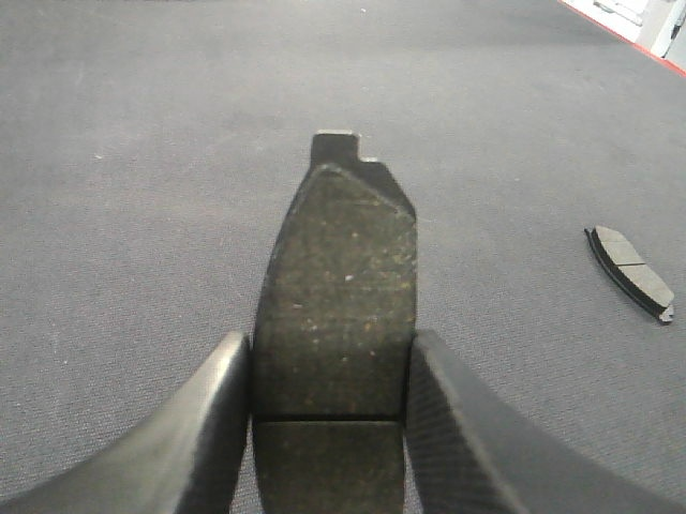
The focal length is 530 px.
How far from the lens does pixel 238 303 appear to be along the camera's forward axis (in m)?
0.406

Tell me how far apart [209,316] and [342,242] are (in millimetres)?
306

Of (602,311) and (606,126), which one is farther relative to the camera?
(606,126)

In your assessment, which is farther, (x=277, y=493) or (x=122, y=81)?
(x=122, y=81)

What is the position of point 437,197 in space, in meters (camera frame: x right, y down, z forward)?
(0.110, -0.038, 0.539)

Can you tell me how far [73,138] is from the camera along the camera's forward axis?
0.540 meters

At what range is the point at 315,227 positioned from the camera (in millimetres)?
109

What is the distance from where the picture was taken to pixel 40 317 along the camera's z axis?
0.378m

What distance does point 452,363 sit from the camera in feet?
0.324

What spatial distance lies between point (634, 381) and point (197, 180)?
407 mm

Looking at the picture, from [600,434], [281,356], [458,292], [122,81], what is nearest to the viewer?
[281,356]

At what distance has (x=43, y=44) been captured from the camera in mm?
690

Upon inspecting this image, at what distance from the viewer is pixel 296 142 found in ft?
1.911

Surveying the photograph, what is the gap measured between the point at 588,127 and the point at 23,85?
69.4cm

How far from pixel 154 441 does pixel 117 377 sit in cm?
30.5

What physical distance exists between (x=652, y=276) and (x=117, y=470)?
0.504 meters

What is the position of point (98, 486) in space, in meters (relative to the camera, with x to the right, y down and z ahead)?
(-0.029, 0.031, 0.066)

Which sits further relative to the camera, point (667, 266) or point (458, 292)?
point (667, 266)

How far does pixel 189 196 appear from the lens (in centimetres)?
49.4

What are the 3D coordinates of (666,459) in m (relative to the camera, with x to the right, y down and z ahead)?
(0.225, 0.151, 0.355)

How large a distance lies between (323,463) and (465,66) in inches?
30.76

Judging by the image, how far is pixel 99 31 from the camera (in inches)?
29.02

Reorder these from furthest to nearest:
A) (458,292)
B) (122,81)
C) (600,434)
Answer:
1. (122,81)
2. (458,292)
3. (600,434)
